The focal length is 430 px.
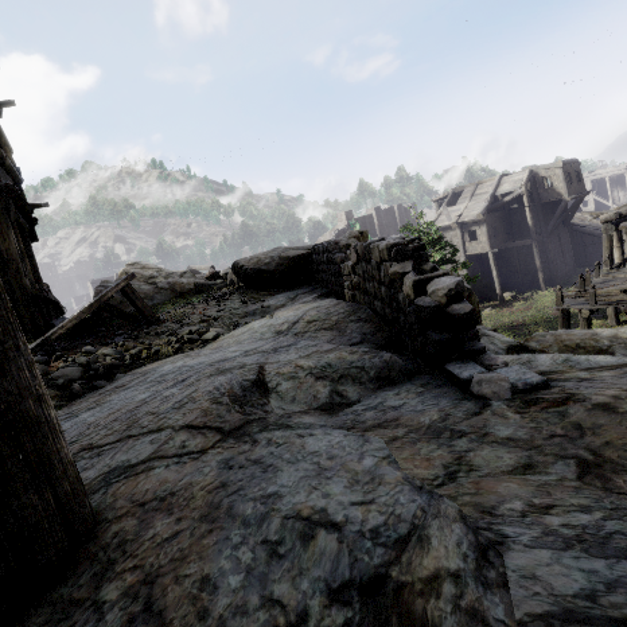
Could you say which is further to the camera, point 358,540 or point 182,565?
point 182,565

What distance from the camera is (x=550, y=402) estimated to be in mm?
1669

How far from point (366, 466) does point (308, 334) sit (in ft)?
8.80

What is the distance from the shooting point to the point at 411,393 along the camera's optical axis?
2.24 meters

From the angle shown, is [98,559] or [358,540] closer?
[358,540]

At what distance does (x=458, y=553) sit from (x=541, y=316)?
28.4 metres

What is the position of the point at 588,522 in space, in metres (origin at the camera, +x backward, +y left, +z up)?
(-1.10, -0.67, -0.50)

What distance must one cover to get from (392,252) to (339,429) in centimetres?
137

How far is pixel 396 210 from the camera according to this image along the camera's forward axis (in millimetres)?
52750

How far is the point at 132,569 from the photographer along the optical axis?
1.25 metres

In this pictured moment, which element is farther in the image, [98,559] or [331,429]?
[331,429]

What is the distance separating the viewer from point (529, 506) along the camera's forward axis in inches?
47.5

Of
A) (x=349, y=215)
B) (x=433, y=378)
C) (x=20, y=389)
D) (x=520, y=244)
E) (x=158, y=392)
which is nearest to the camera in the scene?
(x=20, y=389)

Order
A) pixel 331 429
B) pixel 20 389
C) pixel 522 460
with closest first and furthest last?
1. pixel 20 389
2. pixel 522 460
3. pixel 331 429

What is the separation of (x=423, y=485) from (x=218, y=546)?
64 centimetres

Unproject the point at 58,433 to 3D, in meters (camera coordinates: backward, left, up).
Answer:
(-1.42, 0.84, -0.39)

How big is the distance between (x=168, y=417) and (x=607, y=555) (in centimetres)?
197

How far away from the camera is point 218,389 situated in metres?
2.52

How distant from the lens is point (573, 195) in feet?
113

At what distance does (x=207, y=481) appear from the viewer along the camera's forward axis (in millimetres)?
1617

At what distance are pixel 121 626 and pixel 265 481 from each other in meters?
0.57

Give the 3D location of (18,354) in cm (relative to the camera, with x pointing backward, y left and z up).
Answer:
(-133, 92, -12)

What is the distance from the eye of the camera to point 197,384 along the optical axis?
2.84 m
